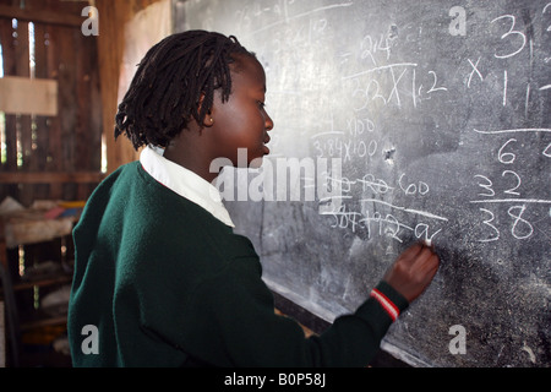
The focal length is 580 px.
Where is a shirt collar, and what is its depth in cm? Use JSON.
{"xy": [184, 183], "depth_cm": 83.7}
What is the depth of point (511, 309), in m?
0.90
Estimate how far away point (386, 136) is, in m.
1.11
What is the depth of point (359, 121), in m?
1.17
